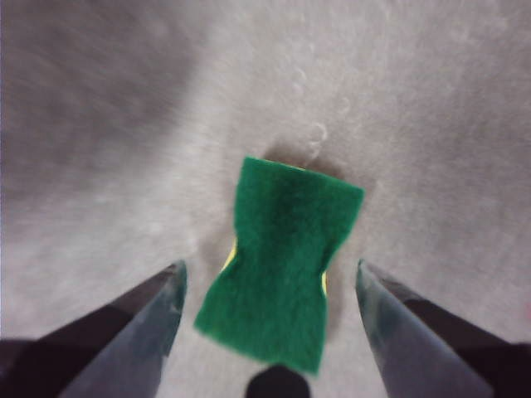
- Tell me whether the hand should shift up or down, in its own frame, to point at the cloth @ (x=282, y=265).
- Down.
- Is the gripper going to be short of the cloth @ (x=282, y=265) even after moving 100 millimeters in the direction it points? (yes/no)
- No.
